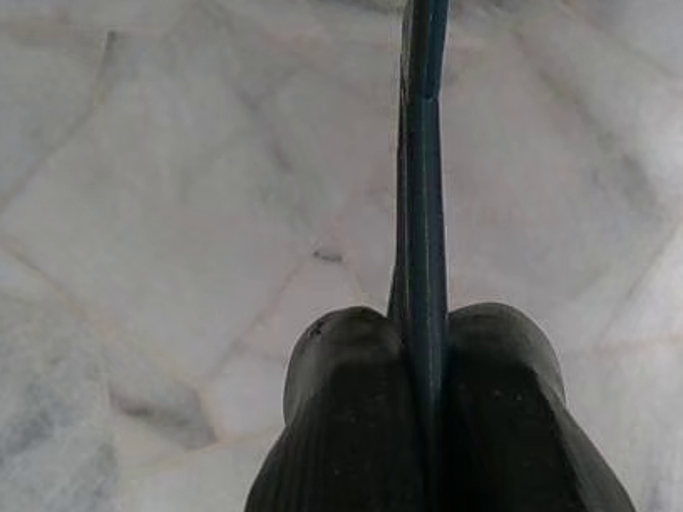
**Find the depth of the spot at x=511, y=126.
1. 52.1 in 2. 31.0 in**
2

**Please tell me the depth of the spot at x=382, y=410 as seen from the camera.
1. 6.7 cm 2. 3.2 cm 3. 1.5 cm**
1

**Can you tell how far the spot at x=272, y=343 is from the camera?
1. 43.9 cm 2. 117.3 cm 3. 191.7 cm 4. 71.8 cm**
4

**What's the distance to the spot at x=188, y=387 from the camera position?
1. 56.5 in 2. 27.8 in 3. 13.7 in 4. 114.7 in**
2

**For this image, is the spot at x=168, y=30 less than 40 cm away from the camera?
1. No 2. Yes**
1

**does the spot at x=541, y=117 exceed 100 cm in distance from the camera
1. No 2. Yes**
1

